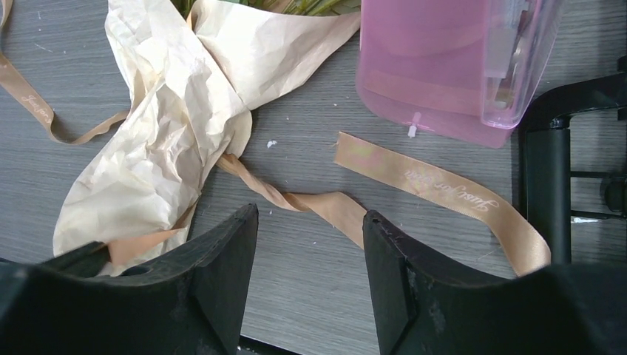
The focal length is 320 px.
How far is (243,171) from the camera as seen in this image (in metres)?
0.290

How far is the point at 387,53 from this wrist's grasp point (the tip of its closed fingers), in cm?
7.7

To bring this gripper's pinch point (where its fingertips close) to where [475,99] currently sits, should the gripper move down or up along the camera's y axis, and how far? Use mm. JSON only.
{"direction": "up", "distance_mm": 52}

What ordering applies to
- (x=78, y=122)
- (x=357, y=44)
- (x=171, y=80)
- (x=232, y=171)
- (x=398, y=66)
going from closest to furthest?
(x=398, y=66), (x=171, y=80), (x=357, y=44), (x=232, y=171), (x=78, y=122)

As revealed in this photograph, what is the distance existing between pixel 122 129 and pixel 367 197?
8.44 inches

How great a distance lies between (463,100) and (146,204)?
0.248 meters

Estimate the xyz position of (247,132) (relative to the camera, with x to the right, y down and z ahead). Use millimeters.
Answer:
(-60, -41, 283)

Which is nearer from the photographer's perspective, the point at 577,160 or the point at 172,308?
the point at 172,308

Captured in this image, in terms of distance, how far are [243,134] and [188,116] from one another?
0.056 meters

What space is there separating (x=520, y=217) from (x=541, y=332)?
0.195m

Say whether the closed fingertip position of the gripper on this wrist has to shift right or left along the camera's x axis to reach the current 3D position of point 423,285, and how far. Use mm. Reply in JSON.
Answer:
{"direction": "right", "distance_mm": 25}

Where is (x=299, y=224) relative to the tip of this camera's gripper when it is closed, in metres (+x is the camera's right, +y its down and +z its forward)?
(-0.012, 0.024, 0.136)

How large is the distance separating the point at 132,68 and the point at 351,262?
23.4 cm

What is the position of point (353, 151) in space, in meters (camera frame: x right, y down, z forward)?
(0.031, -0.022, 0.263)

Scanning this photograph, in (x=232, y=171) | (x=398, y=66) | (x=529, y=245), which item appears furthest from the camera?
(x=232, y=171)

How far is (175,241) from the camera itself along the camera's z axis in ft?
1.024

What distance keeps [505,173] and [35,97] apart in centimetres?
54.2

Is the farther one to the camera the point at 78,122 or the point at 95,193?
the point at 78,122

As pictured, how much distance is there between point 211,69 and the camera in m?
0.227

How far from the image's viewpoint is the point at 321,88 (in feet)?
0.886

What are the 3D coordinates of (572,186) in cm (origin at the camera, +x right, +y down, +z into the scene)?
(16.9, 0.5, 20.8)

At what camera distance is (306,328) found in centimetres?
28.9

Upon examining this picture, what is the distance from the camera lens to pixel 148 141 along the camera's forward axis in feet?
0.837

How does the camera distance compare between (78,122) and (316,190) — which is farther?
(78,122)

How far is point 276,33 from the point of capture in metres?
0.208

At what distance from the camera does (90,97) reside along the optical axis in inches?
14.77

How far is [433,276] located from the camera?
2.76 inches
